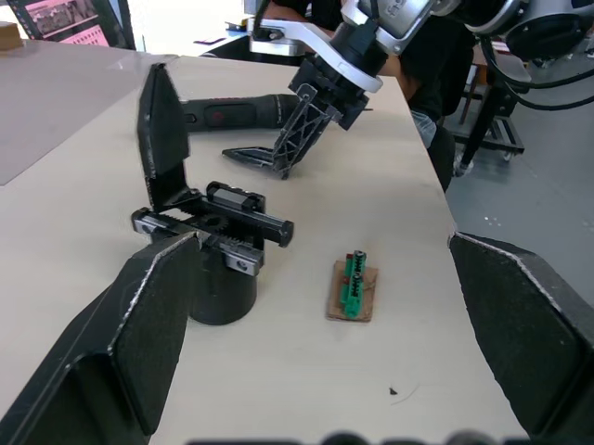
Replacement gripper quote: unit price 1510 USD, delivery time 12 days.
Estimate how far from the lens point (535, 87) is. I need it in inches. Answer in JSON.
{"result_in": 13.0}
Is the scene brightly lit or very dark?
Fairly brightly lit
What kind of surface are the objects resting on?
A pale, smooth tabletop
Of point (393, 326) and the spot @ (243, 113), which sits deeper in the scene? Answer in JSON.
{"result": "spot @ (243, 113)"}
I need to know which is nearer the camera, point (532, 66) or point (207, 253). Answer in JSON.
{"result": "point (207, 253)"}
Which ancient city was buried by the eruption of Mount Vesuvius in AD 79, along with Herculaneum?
Pompeii
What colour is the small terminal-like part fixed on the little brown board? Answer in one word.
Green
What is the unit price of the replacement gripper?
The unit price is 1510 USD.
Tell me the distance between the camera and point (321, 202). I need it in inches. Answer in JSON.
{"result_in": 12.2}
